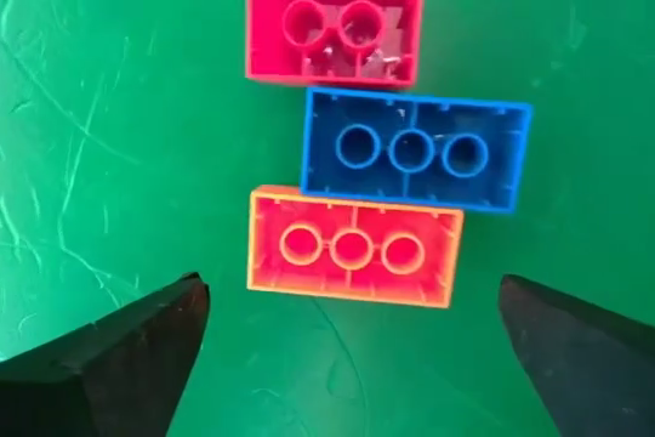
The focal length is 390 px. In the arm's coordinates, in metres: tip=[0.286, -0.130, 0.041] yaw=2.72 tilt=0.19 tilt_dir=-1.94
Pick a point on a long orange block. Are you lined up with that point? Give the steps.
Long orange block: at (335, 248)
Spot straight below the gripper: (351, 265)
Error right in the image ≈ -0.005 m
Error up in the image ≈ 0.006 m
Image right, in the arm's axes = (cos(yaw), sin(yaw)) = (cos(2.72), sin(2.72)) = (-0.912, 0.409)
Image up, in the arm's axes = (-sin(yaw), cos(yaw)) = (-0.409, -0.912)
Move = error right * image right + error up * image up = -0.005 * (-0.912, 0.409) + 0.006 * (-0.409, -0.912) = (0.002, -0.008) m
Target = tip + move = (0.286, -0.130) + (0.002, -0.008) = (0.288, -0.138) m
Length of the move = sqrt(0.002^2 + (-0.008)^2) = 0.008 m
Lined up (within 0.02 m)? 0.008 < 0.02, so yes
